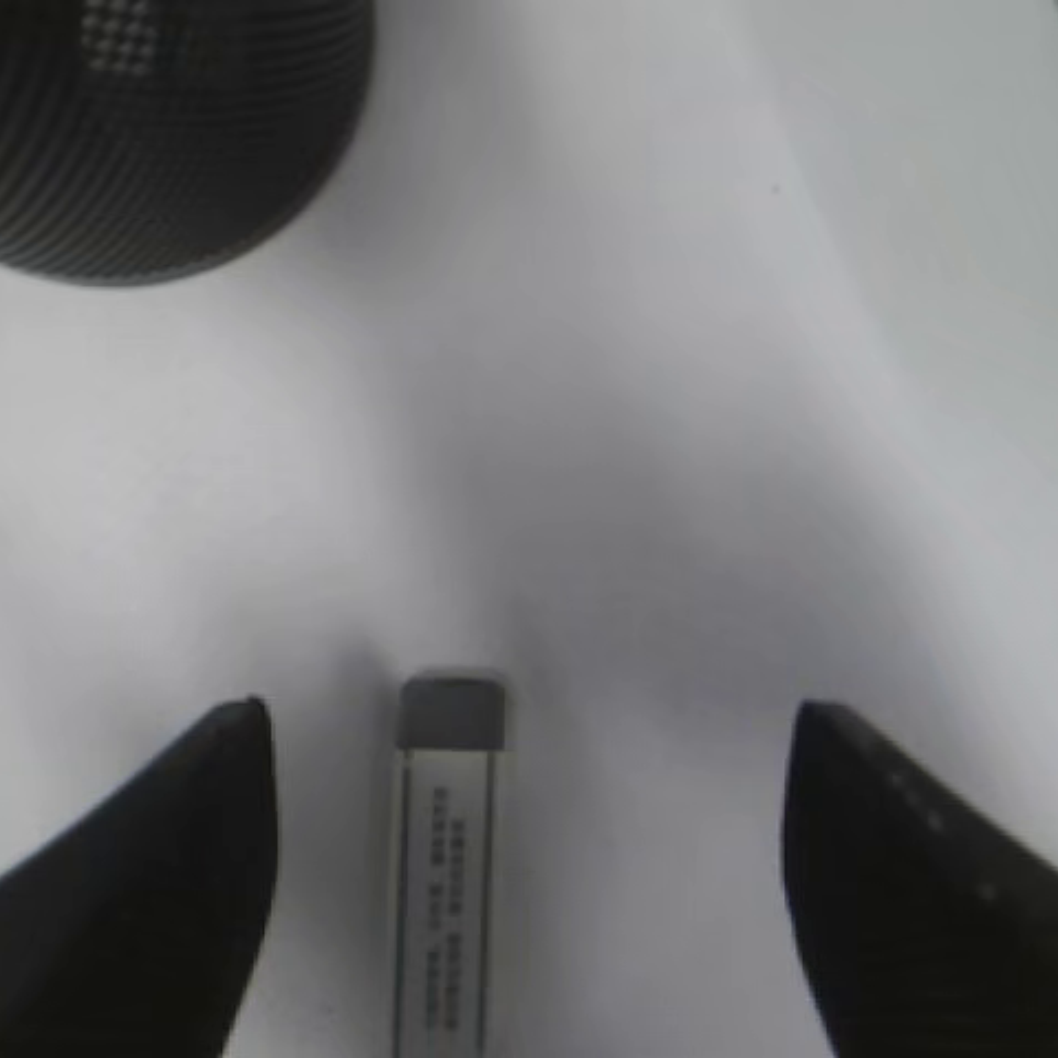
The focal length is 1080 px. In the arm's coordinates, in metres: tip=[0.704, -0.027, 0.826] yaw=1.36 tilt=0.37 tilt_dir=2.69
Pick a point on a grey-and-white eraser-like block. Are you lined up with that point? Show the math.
Grey-and-white eraser-like block: at (452, 710)
Going straight down, the gripper lands at: (501, 731)
Gap right in the picture ≈ -0.007 m
Gap up in the picture ≈ 0.003 m
Picture right, in the arm's axes = (cos(yaw), sin(yaw)) = (cos(1.36), sin(1.36)) = (0.209, 0.978)
Picture up, in the arm's axes = (-sin(yaw), cos(yaw)) = (-0.978, 0.209)
Move = gap right × picture right + gap up × picture up = -0.007 × (0.209, 0.978) + 0.003 × (-0.978, 0.209) = (-0.004, -0.006) m
New position = tip + move = (0.704, -0.027) + (-0.004, -0.006) = (0.700, -0.033) m
Distance to move = √((-0.004)² + (-0.006)²) = 0.007 m
Lined up (within 0.02 m)? 0.007 < 0.02, so yes
